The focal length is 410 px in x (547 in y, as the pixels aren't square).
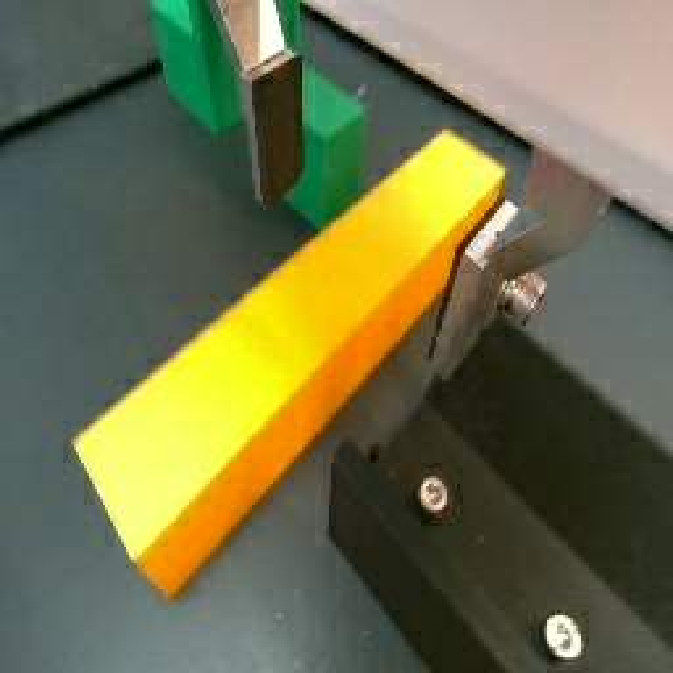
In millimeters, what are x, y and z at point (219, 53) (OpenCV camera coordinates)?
(-67, -131, 250)

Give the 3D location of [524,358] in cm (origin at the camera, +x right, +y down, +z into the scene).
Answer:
(7.3, 0.5, 15.2)

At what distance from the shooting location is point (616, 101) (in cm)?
5.2

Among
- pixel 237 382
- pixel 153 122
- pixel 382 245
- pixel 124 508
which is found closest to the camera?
pixel 124 508

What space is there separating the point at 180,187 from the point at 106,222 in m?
0.04

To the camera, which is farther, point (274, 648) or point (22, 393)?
point (22, 393)

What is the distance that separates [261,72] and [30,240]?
0.508ft

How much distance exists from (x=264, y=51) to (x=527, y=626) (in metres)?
0.18

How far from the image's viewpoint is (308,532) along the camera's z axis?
0.15 m

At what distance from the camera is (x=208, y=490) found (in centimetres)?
12.4

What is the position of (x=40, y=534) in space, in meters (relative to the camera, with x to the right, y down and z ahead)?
(-0.105, 0.053, 0.148)

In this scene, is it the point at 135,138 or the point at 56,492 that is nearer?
the point at 56,492

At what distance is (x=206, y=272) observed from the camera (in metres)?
0.21

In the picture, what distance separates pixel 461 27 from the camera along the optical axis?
0.199 ft

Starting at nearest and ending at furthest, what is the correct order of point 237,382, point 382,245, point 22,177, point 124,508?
point 124,508 < point 237,382 < point 382,245 < point 22,177

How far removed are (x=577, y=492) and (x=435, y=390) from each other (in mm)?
57

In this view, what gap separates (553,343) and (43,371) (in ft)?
0.78

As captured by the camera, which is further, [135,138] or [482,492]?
[135,138]

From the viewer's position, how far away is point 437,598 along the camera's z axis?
0.334 feet

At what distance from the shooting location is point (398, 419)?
6.95 inches

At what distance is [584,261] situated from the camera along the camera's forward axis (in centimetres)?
22.7

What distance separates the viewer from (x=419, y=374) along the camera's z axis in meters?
0.19

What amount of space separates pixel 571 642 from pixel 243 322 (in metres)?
0.13
